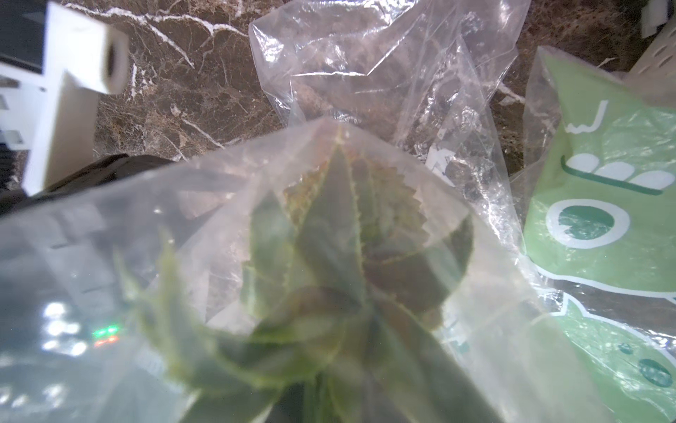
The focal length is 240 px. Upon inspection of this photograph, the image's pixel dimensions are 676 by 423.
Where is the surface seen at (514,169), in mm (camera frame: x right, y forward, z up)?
(172, 229, 37)

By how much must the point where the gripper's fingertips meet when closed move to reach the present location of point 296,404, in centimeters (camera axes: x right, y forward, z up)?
(-1.0, -3.8, 0.7)

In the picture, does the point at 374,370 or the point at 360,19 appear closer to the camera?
the point at 374,370

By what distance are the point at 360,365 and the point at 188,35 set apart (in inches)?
14.60

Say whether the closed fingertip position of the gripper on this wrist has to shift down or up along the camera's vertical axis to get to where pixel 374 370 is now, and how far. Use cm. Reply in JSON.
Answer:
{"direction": "down", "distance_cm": 2.6}

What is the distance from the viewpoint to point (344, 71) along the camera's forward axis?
253 mm

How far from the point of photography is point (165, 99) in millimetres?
304

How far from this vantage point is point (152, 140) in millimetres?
316

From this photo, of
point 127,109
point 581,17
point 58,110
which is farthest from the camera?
point 127,109

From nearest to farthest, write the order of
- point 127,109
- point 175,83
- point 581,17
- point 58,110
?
point 58,110
point 581,17
point 175,83
point 127,109

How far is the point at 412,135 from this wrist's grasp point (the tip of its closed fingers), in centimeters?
20.9

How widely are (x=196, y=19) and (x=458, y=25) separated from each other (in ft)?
0.962

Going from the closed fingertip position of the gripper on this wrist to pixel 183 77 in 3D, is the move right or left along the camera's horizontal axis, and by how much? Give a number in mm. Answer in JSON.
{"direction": "left", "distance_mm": 192}

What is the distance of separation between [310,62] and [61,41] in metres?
0.197

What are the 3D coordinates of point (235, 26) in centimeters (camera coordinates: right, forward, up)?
(-11.7, 27.2, 19.7)

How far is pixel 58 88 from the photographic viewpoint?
110 mm

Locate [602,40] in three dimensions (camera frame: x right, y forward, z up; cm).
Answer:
(23.1, 20.5, 13.7)

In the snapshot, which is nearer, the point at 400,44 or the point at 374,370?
the point at 374,370

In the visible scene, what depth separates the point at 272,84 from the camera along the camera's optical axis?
0.271m

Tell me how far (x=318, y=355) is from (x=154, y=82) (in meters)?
0.380

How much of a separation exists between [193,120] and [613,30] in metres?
0.431

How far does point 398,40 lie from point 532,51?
4.75 inches

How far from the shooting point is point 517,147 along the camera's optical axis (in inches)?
8.92

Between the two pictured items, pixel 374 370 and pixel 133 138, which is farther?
pixel 133 138

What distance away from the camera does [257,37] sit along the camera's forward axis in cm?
26.8

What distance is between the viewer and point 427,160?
24.6 centimetres

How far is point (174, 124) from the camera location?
30.6cm
